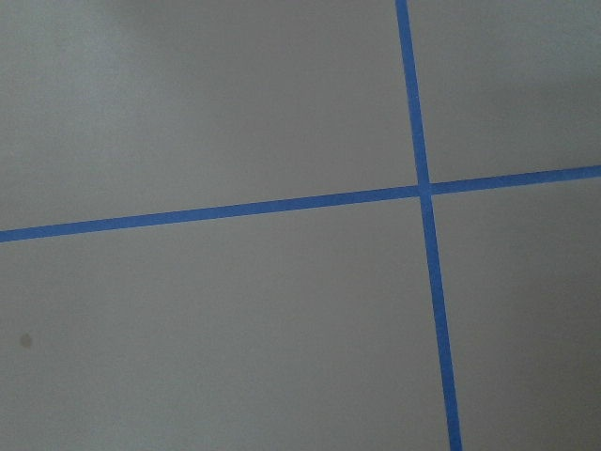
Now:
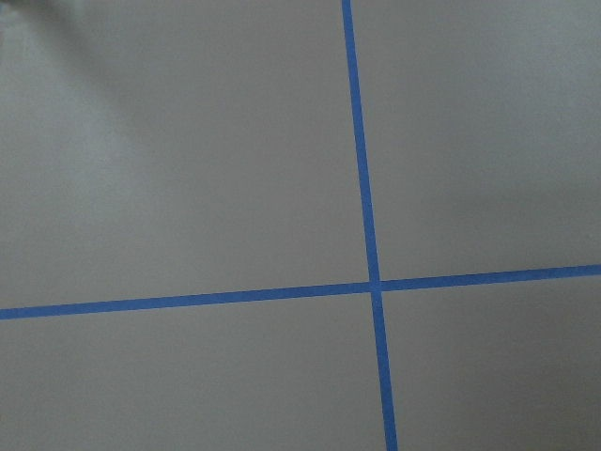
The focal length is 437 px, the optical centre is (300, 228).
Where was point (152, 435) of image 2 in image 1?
[191, 352]
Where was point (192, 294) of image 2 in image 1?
[222, 205]
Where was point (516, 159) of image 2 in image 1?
[585, 40]
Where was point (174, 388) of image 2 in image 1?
[210, 304]
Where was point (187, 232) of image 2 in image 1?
[211, 137]
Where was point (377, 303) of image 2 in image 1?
[427, 208]
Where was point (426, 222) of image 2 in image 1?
[481, 116]
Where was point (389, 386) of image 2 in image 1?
[441, 295]
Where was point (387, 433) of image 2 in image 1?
[439, 342]
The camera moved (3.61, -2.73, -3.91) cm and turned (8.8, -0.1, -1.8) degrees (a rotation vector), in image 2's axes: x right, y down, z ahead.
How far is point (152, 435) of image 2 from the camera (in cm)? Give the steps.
Match in image 1: (191, 352)
Lens distortion: small
Without the rotation = (191, 352) rotated by (-8.8, 0.1, 1.8) degrees = (180, 425)
Shift in x = 180 - 152 = 28 px
Pixels from centre = 180 - 300 = -120 px
Depth = (focal length * move right - pixels from centre * move ahead) / shift = (437 * 3.61 - (-120) * (-3.91)) / 28 = (1577.57 - 469.2) / 28 = 1108.37 / 28 = 39.6 cm
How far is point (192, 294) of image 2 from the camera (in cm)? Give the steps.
Match in image 1: (222, 205)
Lens distortion: small
Without the rotation = (222, 205) rotated by (-8.8, 0.1, 1.8) degrees = (222, 270)
Shift in x = 222 - 192 = 30 px
Pixels from centre = 222 - 300 = -78 px
Depth = (focal length * move right - pixels from centre * move ahead) / shift = (437 * 3.61 - (-78) * (-3.91)) / 30 = (1577.57 - 304.98) / 30 = 1272.59 / 30 = 42.4 cm
